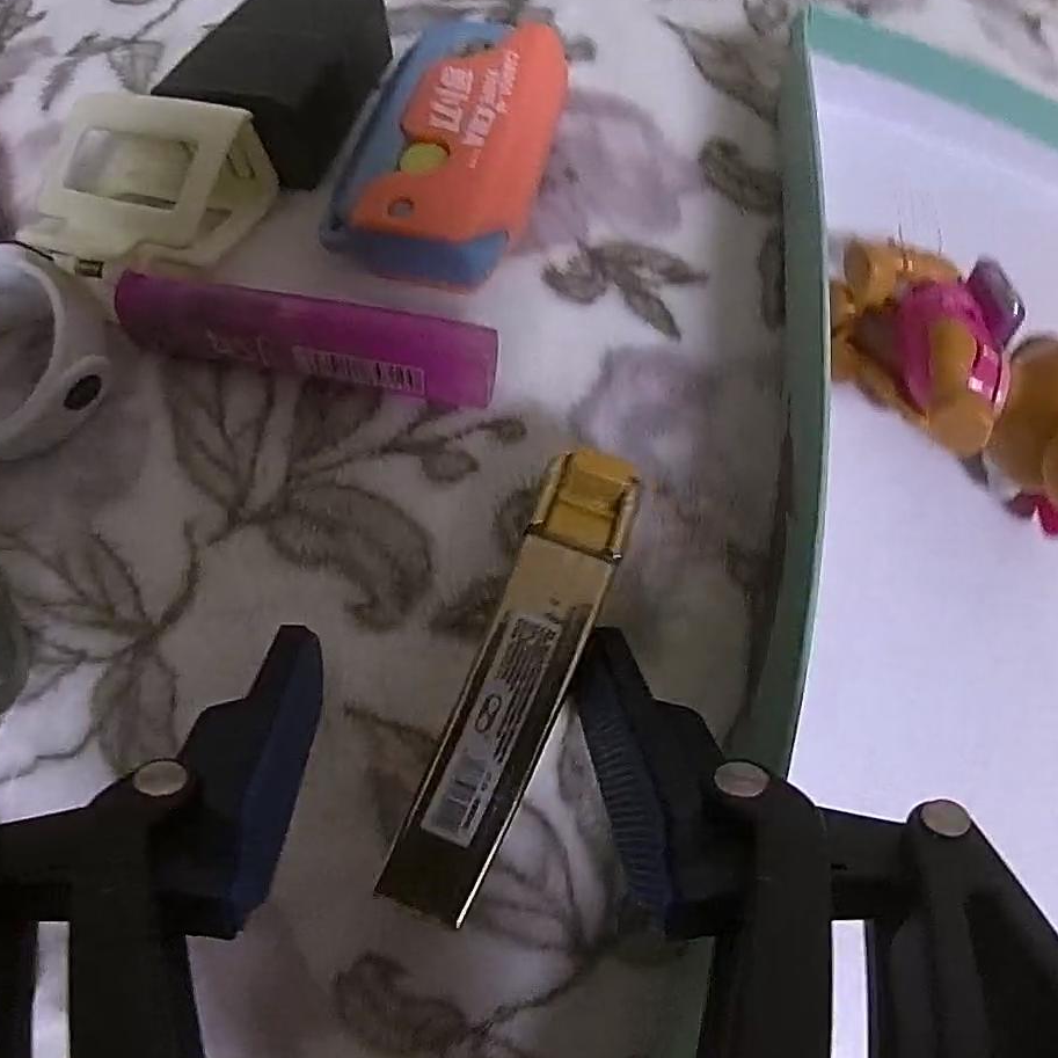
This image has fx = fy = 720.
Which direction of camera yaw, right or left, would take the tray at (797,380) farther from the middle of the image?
left
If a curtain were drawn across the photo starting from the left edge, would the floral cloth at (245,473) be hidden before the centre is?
yes
